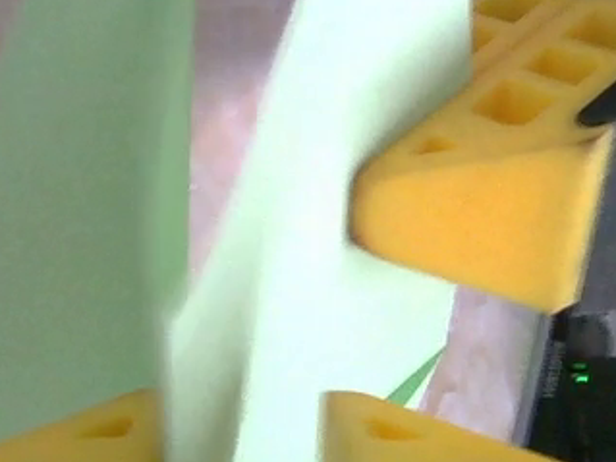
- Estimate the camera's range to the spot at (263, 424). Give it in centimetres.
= 11.4
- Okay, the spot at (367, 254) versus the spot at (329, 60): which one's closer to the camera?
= spot at (329, 60)
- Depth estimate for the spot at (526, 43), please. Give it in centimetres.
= 13.4
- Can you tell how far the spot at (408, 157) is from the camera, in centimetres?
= 12.0
